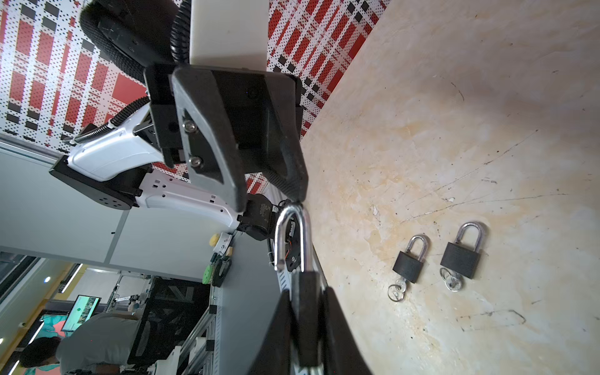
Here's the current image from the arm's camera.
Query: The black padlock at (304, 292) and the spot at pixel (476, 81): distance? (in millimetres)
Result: 389 millimetres
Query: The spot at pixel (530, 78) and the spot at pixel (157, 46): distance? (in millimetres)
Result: 405 millimetres
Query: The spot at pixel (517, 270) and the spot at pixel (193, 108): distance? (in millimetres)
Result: 311 millimetres
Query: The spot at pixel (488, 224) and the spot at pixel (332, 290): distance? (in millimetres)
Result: 253 millimetres
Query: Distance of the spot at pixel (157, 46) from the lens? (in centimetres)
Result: 16.4 centimetres
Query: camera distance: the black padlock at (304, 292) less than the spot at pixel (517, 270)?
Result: yes
